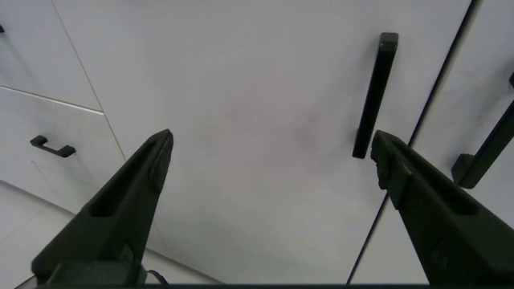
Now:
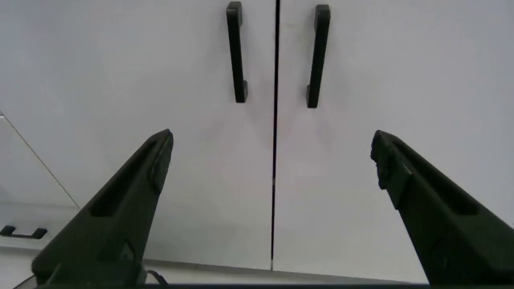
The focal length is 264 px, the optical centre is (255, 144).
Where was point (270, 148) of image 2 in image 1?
[374, 210]
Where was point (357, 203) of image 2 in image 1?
out of view
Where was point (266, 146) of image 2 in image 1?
[369, 206]
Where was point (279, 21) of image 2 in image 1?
[445, 65]
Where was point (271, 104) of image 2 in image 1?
hidden
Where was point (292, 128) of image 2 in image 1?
hidden
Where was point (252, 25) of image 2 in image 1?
[405, 65]
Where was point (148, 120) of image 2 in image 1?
[238, 146]
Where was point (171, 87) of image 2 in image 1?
[274, 118]
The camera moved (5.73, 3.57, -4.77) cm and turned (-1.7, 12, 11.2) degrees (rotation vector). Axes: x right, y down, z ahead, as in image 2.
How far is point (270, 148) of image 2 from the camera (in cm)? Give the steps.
Same point in image 1: (374, 210)
Lens distortion: small
Corrected for the turn = (374, 210) rotated by (1.7, -12, -11.2) degrees = (321, 180)
Shift in x = 321 - 270 = 51 px
Pixels from centre = 321 - 255 = 66 px
Depth = (focal length * move right - pixels from centre * move ahead) / shift = (264 * 5.73 - 66 * (-4.77)) / 51 = (1512.72 - (-314.82)) / 51 = 1827.54 / 51 = 35.8 cm
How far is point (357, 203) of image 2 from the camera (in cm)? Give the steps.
Same point in image 1: out of view, so can't triangulate
Depth by eye ≈ 40.2 cm
